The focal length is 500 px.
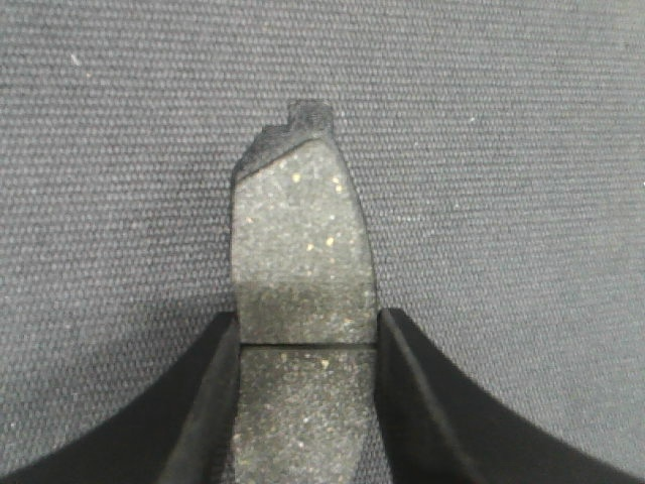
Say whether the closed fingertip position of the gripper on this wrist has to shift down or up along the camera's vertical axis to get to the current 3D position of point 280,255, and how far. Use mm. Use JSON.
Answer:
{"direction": "up", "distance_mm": 22}

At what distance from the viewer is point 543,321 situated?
16.2cm

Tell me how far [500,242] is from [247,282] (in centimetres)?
8.8

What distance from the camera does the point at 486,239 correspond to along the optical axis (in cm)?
15.9

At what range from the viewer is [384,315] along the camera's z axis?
0.106 m

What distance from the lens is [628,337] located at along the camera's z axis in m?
0.171

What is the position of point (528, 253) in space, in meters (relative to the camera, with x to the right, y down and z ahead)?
(0.071, 0.010, 0.163)

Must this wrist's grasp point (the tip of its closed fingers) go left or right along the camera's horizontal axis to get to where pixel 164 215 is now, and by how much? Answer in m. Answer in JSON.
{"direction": "left", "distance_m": 0.033}

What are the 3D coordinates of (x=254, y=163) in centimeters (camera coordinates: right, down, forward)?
(-1.3, -1.4, 11.9)

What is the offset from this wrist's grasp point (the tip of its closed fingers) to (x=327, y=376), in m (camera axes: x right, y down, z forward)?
(0.003, -0.005, -0.037)

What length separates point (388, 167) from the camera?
158mm

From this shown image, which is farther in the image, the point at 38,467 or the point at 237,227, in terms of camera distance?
the point at 237,227

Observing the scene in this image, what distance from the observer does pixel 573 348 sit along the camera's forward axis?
0.540 ft

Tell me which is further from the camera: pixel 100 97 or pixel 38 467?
pixel 100 97

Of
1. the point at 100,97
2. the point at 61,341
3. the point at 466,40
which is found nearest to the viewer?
the point at 61,341

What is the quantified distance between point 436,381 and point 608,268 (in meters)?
0.115

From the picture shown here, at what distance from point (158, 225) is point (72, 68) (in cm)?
5.0

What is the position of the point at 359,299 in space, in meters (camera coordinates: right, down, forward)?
(0.011, 0.016, 0.104)

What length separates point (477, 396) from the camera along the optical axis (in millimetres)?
84

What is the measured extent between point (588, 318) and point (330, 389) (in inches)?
4.85

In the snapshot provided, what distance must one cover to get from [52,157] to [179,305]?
2.06 inches

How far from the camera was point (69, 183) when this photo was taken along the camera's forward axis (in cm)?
13.4

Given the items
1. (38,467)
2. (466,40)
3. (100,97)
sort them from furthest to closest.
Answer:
(466,40)
(100,97)
(38,467)

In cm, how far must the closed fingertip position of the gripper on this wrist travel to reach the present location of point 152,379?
4.3

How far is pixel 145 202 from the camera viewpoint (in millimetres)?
116

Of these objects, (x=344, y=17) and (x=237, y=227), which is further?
(x=344, y=17)

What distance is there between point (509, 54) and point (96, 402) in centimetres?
15.9
